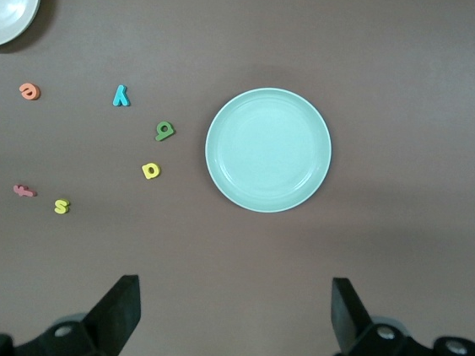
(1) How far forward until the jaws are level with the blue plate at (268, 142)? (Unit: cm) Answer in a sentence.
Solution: Along the tool axis, the blue plate at (268, 142) sits beyond the tool tip by 37.9 centimeters.
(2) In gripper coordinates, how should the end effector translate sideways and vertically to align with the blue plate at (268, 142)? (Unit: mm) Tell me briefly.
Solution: Move 28 millimeters to the right and 54 millimeters up.
